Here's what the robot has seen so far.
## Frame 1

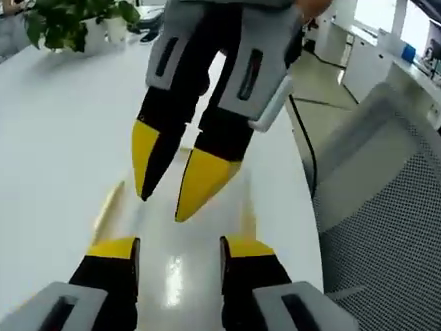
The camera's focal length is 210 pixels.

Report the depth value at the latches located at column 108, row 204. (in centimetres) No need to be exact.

22

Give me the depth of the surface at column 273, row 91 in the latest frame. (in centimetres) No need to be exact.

9

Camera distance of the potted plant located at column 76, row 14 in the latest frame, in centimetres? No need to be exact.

36

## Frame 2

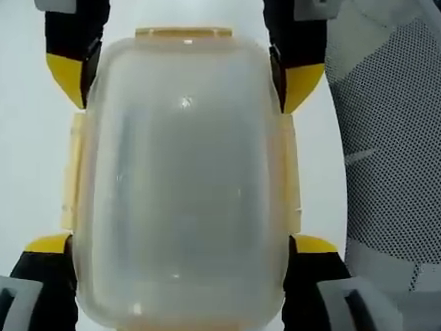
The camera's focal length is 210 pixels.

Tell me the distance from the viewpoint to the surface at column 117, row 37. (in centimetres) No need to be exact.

18

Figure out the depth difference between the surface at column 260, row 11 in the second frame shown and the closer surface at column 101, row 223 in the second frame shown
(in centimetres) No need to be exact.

9

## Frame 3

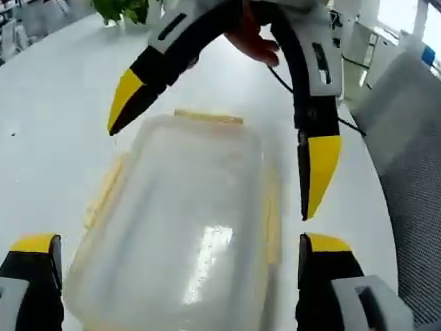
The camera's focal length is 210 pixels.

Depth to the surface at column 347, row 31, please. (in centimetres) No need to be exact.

267

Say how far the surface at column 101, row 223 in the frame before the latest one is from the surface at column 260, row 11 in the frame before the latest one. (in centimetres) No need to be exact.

29

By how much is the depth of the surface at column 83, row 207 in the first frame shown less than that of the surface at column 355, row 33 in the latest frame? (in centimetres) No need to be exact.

233

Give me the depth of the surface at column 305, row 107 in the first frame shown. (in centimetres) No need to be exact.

199

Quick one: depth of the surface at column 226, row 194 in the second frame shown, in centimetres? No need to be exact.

15

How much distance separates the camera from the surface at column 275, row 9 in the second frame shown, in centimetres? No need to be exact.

6

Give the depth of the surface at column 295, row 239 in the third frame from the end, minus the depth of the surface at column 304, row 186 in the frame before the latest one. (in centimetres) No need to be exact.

5

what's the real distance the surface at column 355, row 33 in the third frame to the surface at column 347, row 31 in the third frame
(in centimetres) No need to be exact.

18

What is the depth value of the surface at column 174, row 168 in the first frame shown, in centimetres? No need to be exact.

28

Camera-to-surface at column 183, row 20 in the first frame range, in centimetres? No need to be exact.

11

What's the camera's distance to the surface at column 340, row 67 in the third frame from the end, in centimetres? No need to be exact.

298

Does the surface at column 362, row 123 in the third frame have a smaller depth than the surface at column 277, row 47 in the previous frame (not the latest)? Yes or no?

No.

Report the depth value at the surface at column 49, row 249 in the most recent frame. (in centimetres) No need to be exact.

7

